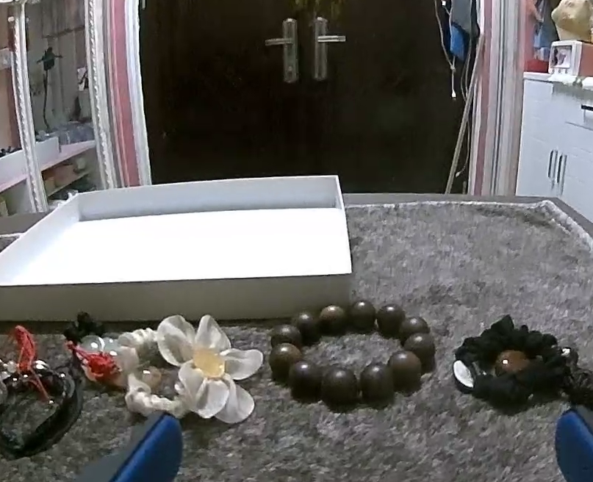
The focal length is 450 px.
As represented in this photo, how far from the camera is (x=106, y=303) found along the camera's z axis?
310 millimetres

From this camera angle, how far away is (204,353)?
23.7 centimetres

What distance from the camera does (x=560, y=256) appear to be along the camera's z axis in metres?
0.371

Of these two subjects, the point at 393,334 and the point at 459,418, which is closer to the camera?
the point at 459,418

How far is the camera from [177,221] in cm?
50.7

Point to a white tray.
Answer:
(160,278)

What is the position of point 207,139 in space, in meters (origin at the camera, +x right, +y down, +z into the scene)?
(-0.404, -0.451, 1.970)

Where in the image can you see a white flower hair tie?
(211, 373)

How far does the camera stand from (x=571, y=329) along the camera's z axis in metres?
0.268

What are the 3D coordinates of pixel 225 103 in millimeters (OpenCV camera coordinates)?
(-318, -600, 1903)

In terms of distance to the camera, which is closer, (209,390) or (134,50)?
(209,390)

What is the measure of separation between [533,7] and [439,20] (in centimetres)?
44.1

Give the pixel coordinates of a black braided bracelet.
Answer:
[520,373]

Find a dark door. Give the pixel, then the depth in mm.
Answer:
(307, 15), 1742 mm

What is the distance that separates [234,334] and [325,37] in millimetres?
1749

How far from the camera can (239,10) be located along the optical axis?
174.9 cm

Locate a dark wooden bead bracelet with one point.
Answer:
(355, 350)

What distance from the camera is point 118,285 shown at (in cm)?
30.3

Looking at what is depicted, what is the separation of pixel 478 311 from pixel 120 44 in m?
1.846

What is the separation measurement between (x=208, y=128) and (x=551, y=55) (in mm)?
1425

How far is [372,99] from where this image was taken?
6.092 feet

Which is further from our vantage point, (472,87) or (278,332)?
(472,87)
